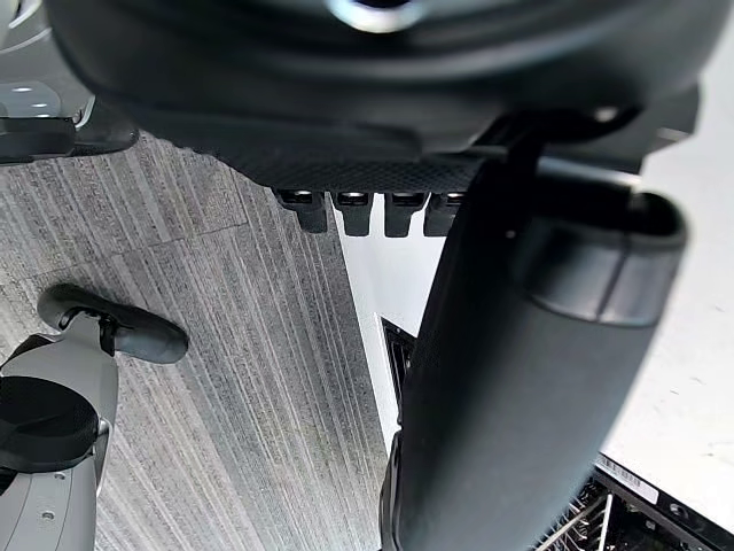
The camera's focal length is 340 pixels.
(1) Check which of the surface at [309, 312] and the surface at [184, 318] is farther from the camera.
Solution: The surface at [309, 312].
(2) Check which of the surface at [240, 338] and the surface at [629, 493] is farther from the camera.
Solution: The surface at [240, 338].
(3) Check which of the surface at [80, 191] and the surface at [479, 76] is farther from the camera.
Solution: The surface at [80, 191].
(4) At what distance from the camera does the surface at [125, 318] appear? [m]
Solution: 0.499 m.
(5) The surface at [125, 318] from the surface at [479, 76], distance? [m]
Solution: 0.602 m.
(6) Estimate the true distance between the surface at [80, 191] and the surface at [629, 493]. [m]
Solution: 0.713 m.
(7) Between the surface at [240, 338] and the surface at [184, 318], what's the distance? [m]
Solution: 0.095 m.
